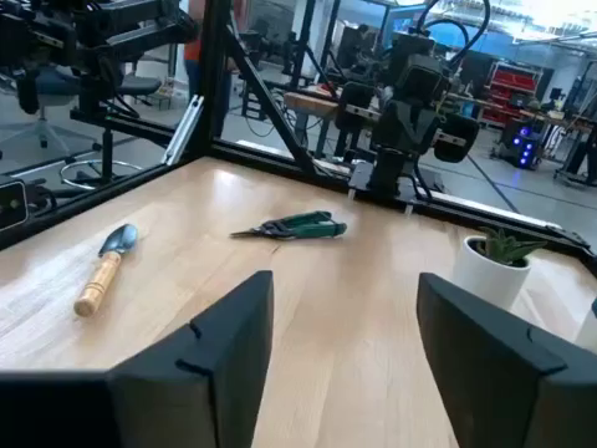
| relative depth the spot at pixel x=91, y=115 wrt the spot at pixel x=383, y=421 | 20.8 inches. |
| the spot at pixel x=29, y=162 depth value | 103.5 inches. |
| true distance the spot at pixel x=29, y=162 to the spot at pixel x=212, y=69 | 97.5 inches. |
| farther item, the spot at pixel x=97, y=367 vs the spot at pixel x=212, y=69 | The spot at pixel x=212, y=69. |
